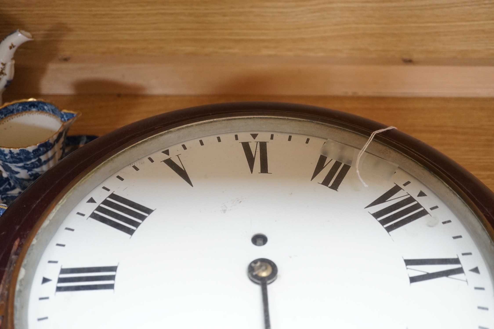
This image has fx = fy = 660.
* **straight-line distance the black roman numeral @ x=121, y=213 to point x=79, y=189:** 1.2 inches
* **viewer distance to the white string tag:** 18.6 inches
* **viewer distance to the black roman numeral @ x=121, y=213:** 17.2 inches
